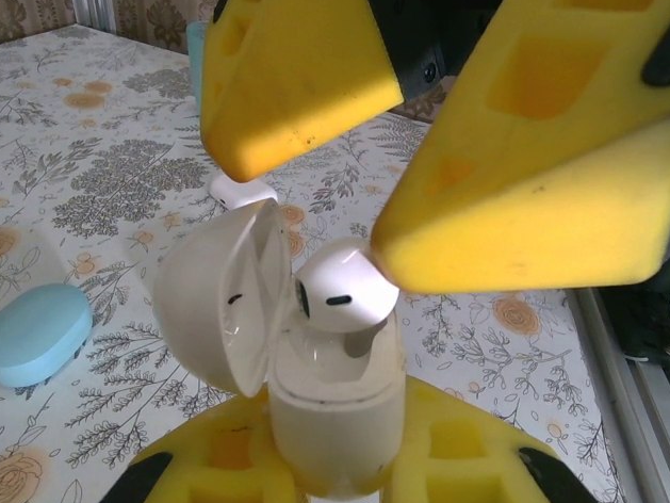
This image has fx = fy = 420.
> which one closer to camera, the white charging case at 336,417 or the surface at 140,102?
The nearer one is the white charging case at 336,417.
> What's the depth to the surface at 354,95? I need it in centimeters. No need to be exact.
Close to 11 cm.
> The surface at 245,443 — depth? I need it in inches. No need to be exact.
Estimated at 3 in.
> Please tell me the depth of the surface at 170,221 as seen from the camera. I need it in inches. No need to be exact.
Roughly 13 in from the viewpoint.
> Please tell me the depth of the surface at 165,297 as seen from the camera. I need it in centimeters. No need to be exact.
I'd say 6 cm.
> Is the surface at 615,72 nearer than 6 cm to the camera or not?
yes
